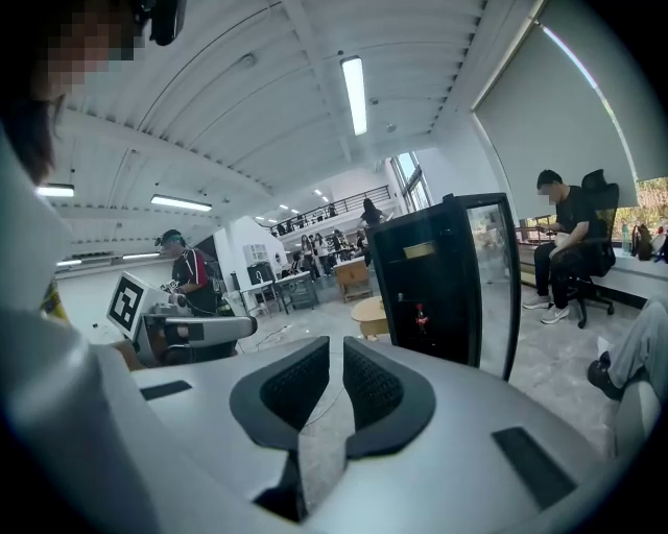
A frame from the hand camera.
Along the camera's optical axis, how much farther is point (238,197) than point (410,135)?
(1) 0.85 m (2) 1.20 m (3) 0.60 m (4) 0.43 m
(3)
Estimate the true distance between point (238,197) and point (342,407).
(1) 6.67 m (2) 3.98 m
(2)
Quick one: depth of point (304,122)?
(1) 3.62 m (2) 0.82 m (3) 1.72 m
(3)
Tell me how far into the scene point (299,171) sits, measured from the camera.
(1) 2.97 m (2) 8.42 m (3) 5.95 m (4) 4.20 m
(1)
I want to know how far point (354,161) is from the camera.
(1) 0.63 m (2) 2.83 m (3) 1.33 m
(2)
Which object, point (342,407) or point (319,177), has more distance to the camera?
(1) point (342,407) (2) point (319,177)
(2)
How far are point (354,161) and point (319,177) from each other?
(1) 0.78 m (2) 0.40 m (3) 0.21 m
(1)
